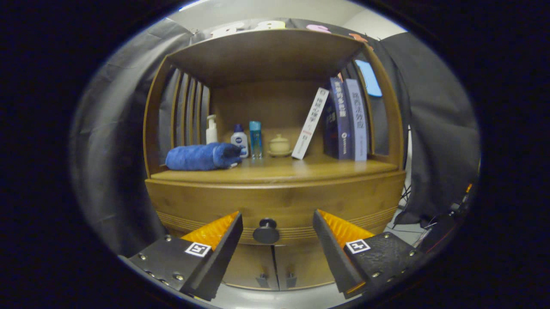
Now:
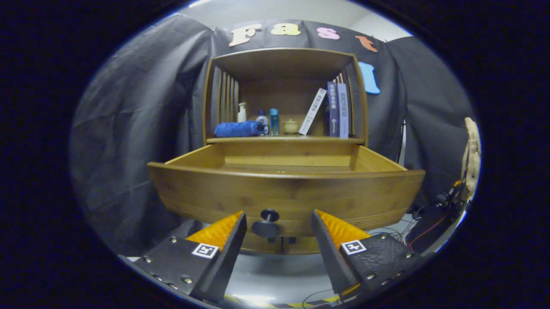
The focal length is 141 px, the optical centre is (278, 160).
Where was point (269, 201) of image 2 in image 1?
moved
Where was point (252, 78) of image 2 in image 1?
[227, 82]
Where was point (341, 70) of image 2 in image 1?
[347, 62]
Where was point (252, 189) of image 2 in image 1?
moved
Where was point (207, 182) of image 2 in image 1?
moved
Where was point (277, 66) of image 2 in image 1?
[258, 60]
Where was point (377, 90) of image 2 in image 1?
[379, 92]
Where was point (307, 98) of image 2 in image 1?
[300, 105]
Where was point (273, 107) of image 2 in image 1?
[254, 119]
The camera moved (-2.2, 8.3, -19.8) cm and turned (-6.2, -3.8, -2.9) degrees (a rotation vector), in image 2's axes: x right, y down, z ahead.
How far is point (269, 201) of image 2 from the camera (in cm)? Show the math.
Match in image 1: it moved, so can't triangulate
Depth ~ 18.1 cm
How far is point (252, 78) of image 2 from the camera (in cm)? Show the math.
Match in image 1: (227, 82)
Lens distortion: too large to triangulate
Depth ~ 63.2 cm
